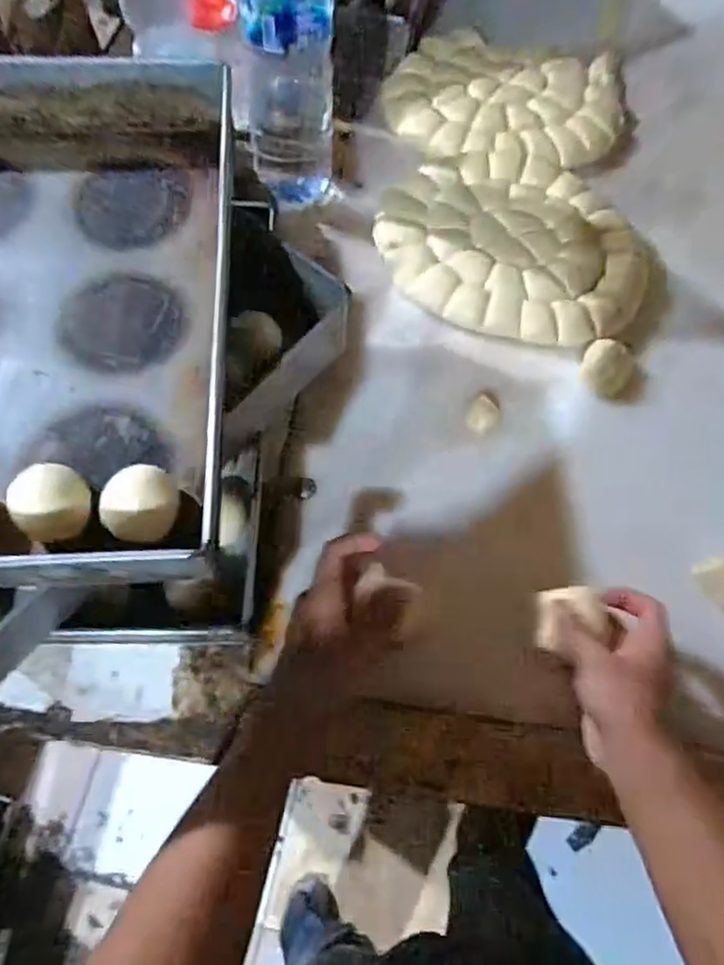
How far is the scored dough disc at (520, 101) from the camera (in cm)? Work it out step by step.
Edge pixels: (382, 88), (628, 113)
Actual size: about 29.6 cm
Apparent size = sqrt((628 - 382)^2 + (113 - 88)^2) = 247 px
Focal length: about 660 px
Distance from the camera = focal length * actual size / apparent size = 660 * 29.6 / 247 = 79.1 cm
